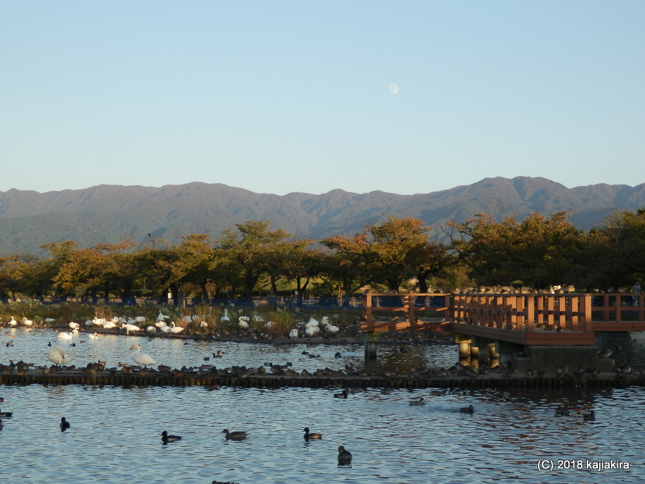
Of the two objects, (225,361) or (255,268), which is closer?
(225,361)

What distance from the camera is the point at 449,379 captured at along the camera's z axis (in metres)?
24.3

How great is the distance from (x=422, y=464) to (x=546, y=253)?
43.7 metres

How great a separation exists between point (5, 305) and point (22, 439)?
2133 inches

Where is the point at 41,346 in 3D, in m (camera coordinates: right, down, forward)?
(-14.78, 5.51, 40.28)

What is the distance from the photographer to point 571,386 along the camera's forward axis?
77.8 feet

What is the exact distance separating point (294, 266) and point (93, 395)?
47.7 metres

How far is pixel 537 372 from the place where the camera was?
953 inches

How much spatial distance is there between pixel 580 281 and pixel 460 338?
17.9 m

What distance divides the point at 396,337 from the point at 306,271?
31.4 metres

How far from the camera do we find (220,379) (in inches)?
989

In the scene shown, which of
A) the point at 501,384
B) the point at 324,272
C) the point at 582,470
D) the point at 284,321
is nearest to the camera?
the point at 582,470

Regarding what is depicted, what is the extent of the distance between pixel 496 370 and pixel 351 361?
26.9ft

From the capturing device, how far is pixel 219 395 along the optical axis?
23.1 m

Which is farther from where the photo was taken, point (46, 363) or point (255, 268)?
point (255, 268)

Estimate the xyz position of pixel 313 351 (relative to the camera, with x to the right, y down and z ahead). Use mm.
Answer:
(-423, 5309, 37188)

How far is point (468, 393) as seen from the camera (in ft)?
75.8

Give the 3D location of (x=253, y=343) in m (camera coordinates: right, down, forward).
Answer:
(-3.76, 5.56, 41.91)

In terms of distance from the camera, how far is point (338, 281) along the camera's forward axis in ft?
239

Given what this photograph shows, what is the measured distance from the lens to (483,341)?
1169 inches

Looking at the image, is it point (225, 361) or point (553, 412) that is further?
point (225, 361)

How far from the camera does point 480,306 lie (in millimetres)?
29703

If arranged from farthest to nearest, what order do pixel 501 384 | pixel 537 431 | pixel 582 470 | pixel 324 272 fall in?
pixel 324 272 > pixel 501 384 > pixel 537 431 > pixel 582 470
